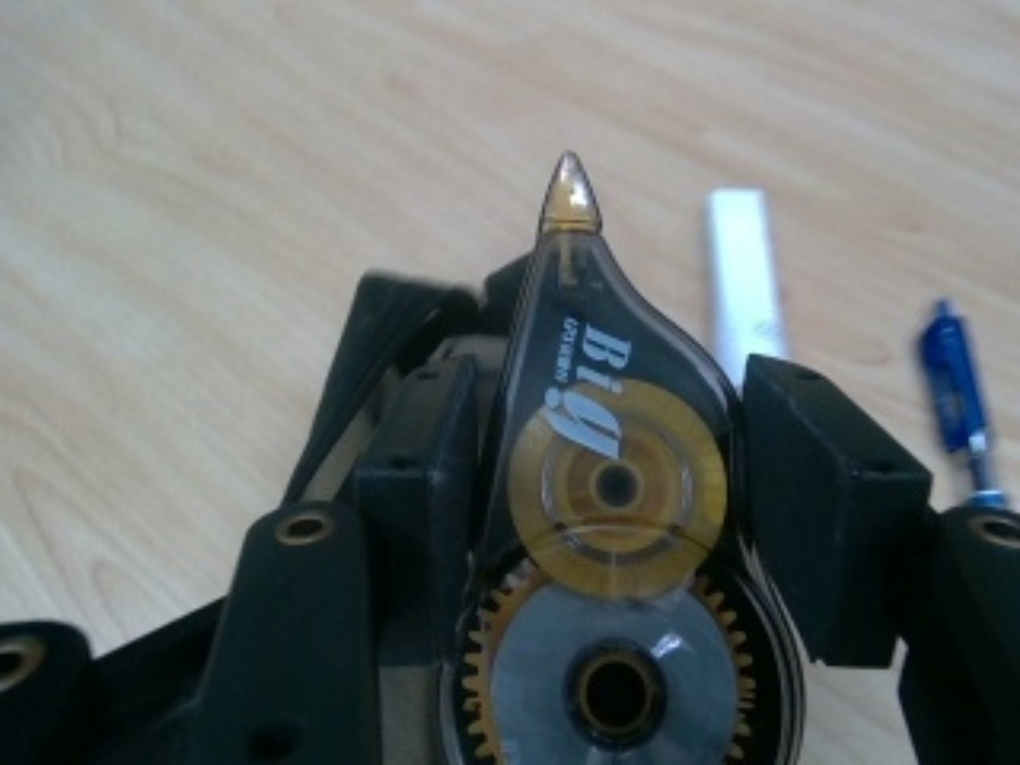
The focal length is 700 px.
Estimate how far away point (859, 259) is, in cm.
26.7
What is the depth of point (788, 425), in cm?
8.5
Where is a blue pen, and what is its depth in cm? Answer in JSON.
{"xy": [948, 355], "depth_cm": 23.3}
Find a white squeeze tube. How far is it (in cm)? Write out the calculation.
Location: (747, 294)
Opposite edges: (713, 288), (777, 286)
Apparent size = √((777 − 713)² + (288 − 286)²) = 64 px
Actual size ≈ 2.1 cm
Distance from the camera = focal length × actual size / apparent size = 700 × 2.1 / 64 = 23.0 cm
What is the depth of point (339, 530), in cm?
6.9
